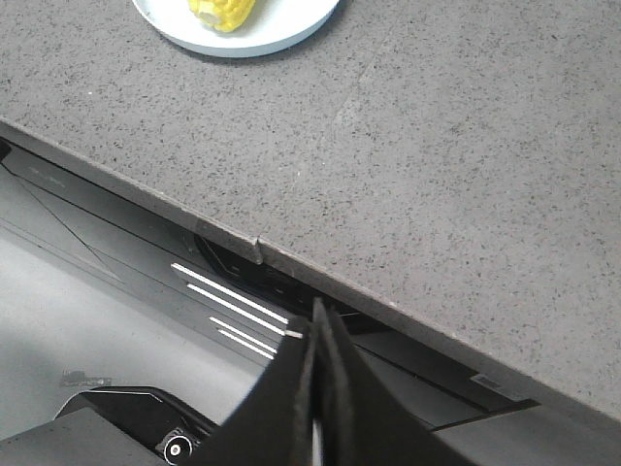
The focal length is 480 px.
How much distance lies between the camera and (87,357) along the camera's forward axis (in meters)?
1.164

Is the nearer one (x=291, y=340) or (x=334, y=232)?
(x=291, y=340)

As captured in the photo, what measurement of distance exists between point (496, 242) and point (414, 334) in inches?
3.17

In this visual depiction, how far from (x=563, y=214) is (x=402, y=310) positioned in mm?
132

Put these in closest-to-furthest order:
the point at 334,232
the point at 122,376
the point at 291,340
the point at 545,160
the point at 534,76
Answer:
the point at 291,340 < the point at 334,232 < the point at 545,160 < the point at 534,76 < the point at 122,376

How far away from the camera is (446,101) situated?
0.367 m

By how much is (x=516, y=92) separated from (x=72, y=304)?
117.7 centimetres

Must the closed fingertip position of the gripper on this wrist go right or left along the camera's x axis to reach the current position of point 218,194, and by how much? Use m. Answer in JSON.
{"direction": "left", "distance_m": 0.064}

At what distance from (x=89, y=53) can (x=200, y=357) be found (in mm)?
904

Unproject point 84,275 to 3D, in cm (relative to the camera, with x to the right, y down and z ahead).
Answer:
(-57.8, 13.9, 125.0)

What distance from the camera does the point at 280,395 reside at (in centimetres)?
7.9

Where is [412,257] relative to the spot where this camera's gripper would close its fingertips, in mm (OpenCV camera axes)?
(65, -9, 193)

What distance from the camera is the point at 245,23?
1.306 feet

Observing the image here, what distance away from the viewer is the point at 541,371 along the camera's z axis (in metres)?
0.278

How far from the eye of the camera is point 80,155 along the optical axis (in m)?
0.344

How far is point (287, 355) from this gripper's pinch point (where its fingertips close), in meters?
0.026

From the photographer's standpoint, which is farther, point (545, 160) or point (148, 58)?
point (148, 58)

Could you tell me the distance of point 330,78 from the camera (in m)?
0.377

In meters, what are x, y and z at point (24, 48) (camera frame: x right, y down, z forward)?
(-0.229, -0.141, 0.390)

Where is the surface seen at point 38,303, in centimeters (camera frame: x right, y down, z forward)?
(-68.1, 20.7, 122.1)

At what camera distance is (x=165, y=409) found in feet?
3.471

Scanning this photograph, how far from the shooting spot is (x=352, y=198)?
12.96 inches

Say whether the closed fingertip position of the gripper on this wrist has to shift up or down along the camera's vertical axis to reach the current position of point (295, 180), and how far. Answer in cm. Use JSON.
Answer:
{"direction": "up", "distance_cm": 6.1}

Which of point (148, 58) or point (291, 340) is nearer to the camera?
point (291, 340)

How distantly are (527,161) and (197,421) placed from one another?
942 millimetres

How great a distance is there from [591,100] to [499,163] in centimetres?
9.8

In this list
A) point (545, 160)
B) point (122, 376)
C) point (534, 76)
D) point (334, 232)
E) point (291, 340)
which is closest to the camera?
point (291, 340)
